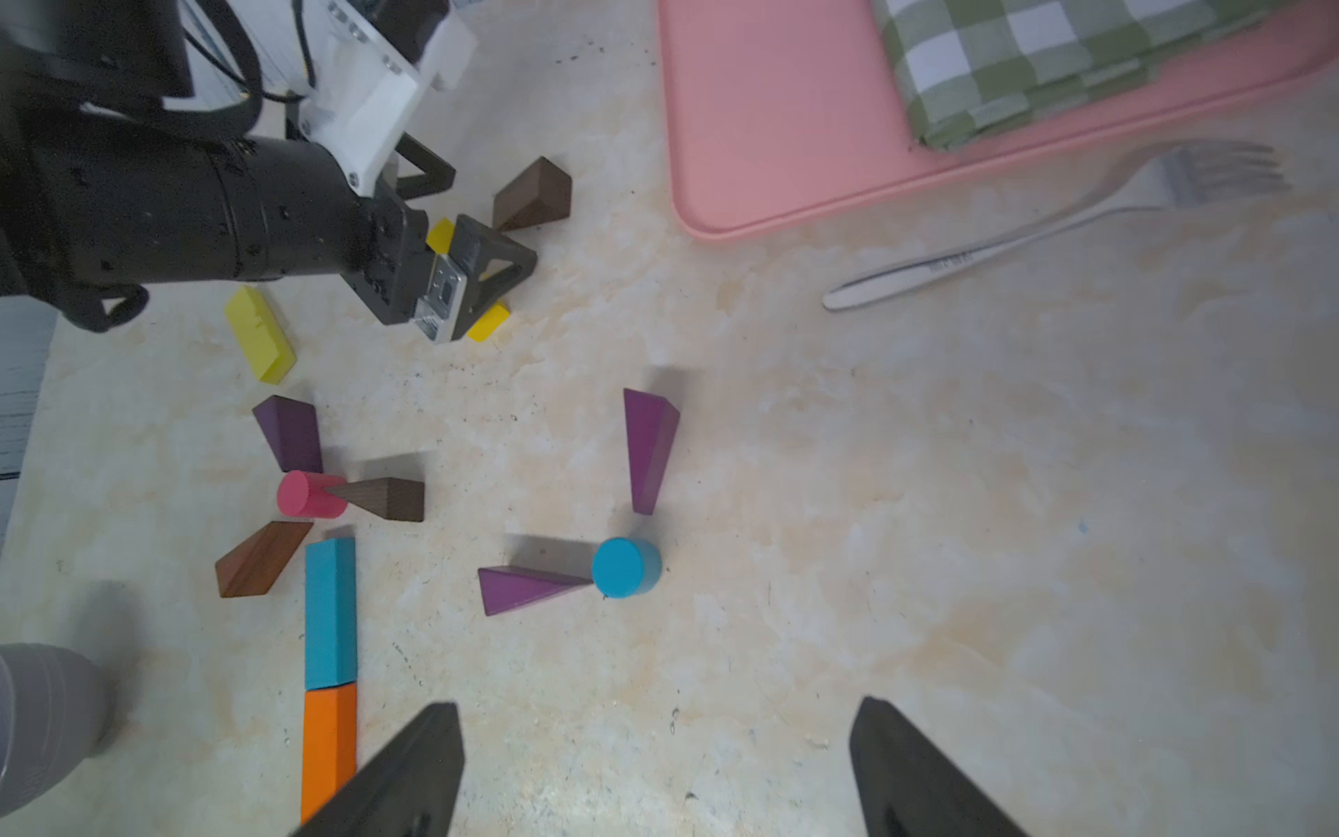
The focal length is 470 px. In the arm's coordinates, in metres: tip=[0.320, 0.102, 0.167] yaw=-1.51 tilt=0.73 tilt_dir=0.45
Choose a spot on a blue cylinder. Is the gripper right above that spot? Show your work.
Blue cylinder: pixel (625, 568)
Going straight down, the gripper lands at: (761, 613)
Error right in the image ~ -0.063 m
Error up in the image ~ 0.021 m
Image right, in the arm's axes = (cos(yaw), sin(yaw)) = (cos(-1.51), sin(-1.51)) = (0.061, -0.998)
Image up, in the arm's axes = (-sin(yaw), cos(yaw)) = (0.998, 0.061)
Move = error right * image right + error up * image up = -0.063 * (0.061, -0.998) + 0.021 * (0.998, 0.061) = (0.017, 0.064) m
Goal = tip + move = (0.320, 0.102) + (0.017, 0.064) = (0.337, 0.166) m
Length of the move = sqrt(0.017**2 + 0.064**2) = 0.066 m
Lined up (within 0.02 m)? 0.066 >= 0.02, so no
